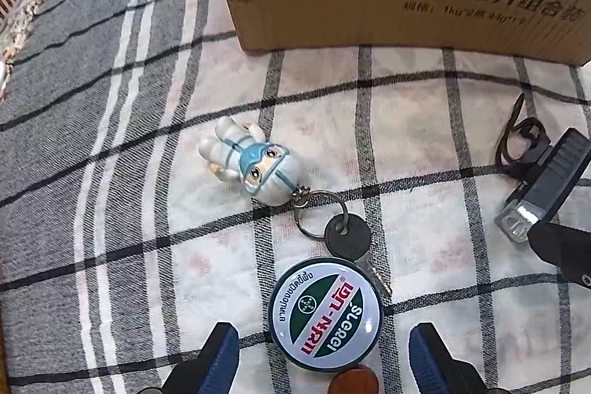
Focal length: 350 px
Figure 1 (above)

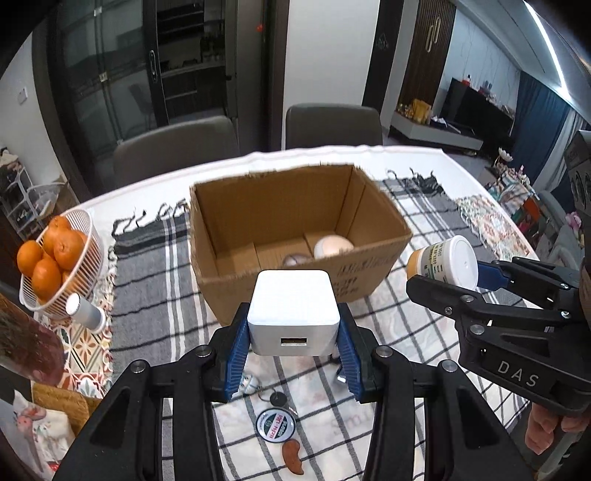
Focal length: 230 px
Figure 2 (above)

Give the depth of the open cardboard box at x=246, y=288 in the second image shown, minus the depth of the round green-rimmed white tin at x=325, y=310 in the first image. 6.5 cm
